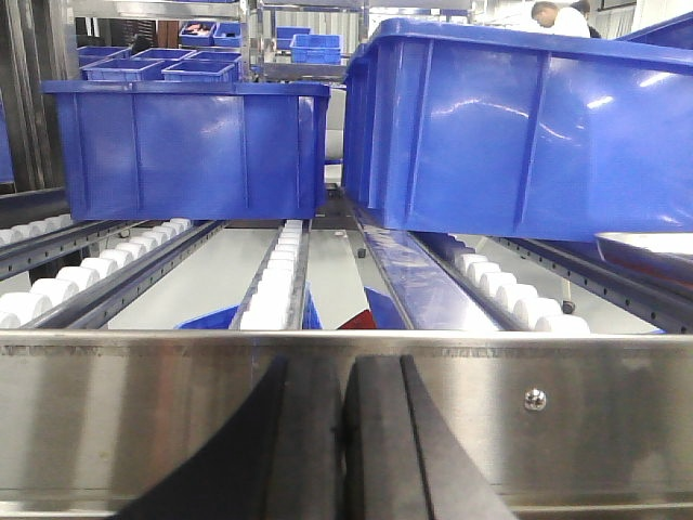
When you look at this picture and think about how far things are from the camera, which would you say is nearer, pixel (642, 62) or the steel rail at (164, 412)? the steel rail at (164, 412)
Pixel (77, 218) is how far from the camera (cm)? roughly 67.9 centimeters
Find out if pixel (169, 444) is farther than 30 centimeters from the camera no
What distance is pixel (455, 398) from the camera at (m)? roughly 0.206 meters
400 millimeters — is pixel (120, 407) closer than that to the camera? yes
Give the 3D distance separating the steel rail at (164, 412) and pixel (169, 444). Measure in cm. roughly 1.2 centimeters
